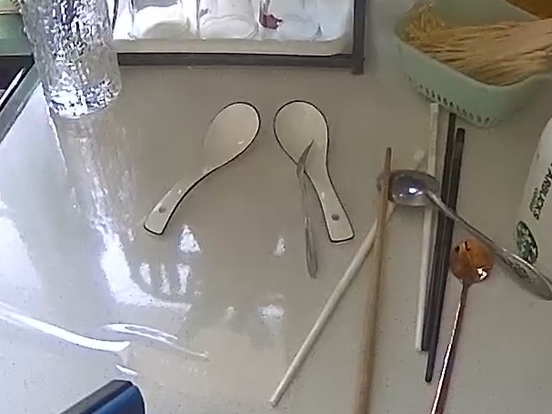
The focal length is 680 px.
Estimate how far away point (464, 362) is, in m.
0.437
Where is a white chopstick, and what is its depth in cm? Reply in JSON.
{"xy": [435, 117], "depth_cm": 59.3}
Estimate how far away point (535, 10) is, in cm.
64.2
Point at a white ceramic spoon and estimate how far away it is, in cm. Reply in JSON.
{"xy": [232, 129], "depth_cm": 56.2}
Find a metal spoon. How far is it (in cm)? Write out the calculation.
Location: (414, 187)
Edge pixels: (391, 174), (542, 274)
Apparent size = √((542 - 391)² + (274 - 174)²) = 181 px
Real size ≈ 14.3 cm
Depth = focal length × real size / apparent size = 680 × 14.3 / 181 = 53.7 cm
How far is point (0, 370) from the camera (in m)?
0.414
